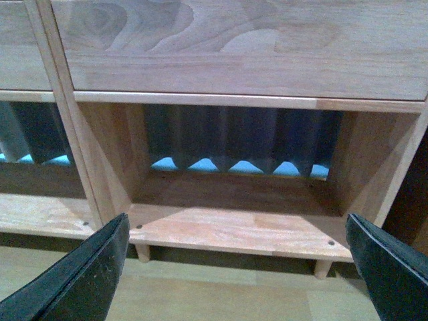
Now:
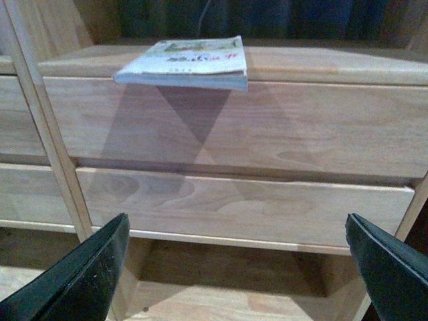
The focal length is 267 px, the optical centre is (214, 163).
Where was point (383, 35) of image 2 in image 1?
hidden
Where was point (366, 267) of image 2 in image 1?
on the gripper
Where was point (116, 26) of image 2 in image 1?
hidden
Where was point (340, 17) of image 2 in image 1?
hidden
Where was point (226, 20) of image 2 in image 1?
hidden
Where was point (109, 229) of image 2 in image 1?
on the gripper
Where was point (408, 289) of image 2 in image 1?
on the gripper
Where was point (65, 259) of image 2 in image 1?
on the gripper
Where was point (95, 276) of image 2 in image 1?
on the gripper
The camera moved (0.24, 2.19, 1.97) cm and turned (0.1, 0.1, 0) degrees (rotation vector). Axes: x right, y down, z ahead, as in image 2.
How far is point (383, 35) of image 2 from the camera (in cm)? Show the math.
In image 1: hidden, so can't triangulate
Estimated depth ~ 51.9 cm
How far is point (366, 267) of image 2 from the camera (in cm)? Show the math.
In image 1: it moves with the camera, so can't triangulate
Estimated depth ~ 8.9 cm
